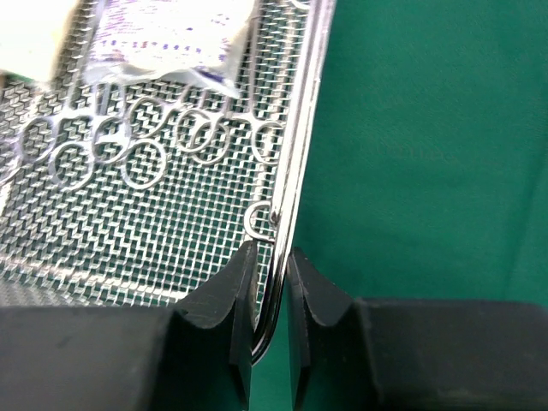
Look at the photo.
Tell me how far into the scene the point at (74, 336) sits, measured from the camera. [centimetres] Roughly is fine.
3cm
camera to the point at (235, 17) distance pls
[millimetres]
218mm
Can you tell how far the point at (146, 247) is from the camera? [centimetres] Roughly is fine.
21cm
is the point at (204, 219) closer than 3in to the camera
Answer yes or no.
no
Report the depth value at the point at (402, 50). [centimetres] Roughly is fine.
22cm
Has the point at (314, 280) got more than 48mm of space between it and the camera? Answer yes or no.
yes
